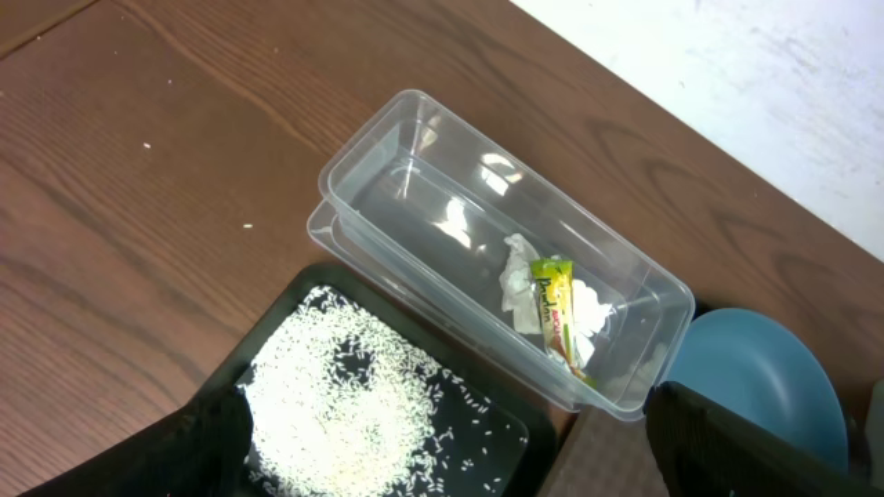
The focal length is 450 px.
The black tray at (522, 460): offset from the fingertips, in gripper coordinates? right 2.8 inches, down 11.1 inches and forward 8.4 inches
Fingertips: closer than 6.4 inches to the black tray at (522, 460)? no
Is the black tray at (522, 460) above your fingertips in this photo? no
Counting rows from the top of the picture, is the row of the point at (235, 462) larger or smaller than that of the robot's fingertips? larger
